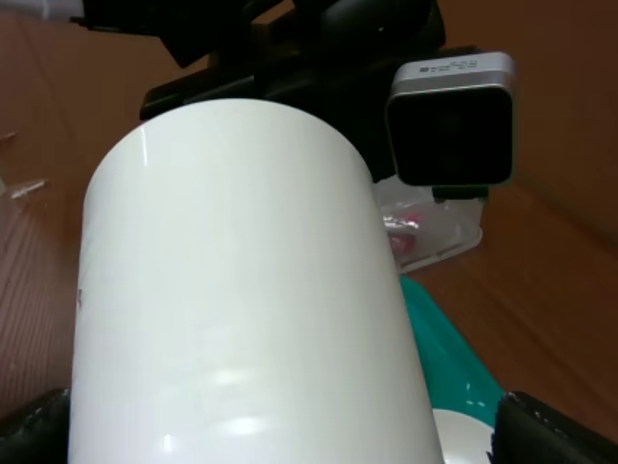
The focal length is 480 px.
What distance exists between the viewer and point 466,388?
44.6 centimetres

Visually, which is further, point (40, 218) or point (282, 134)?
point (40, 218)

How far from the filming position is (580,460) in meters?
0.07

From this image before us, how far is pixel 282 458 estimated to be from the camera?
0.213 ft

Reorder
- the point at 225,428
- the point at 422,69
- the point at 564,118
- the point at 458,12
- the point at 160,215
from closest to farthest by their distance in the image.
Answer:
1. the point at 225,428
2. the point at 160,215
3. the point at 422,69
4. the point at 564,118
5. the point at 458,12

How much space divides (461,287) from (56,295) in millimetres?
531

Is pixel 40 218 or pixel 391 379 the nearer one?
pixel 391 379

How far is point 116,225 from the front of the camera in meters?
0.09

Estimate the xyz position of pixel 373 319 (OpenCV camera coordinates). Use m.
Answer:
(0.011, 0.016, 0.085)

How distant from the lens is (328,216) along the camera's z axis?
9.4 cm

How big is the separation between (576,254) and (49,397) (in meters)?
0.62

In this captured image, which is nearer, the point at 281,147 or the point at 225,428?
the point at 225,428

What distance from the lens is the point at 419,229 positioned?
21.78 inches

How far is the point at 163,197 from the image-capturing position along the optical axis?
0.295 feet

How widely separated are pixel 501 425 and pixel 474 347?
42.3 cm

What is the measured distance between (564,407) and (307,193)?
1.414 ft

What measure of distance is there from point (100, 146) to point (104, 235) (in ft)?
2.93

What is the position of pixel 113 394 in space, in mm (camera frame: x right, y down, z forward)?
(-31, 26, 73)

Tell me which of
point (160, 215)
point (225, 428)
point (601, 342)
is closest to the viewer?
point (225, 428)

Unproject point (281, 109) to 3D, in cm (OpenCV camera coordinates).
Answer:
(-0.6, -2.7, 10.4)

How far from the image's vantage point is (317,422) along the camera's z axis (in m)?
0.07

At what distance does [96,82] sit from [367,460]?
907mm

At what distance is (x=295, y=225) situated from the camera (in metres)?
0.09
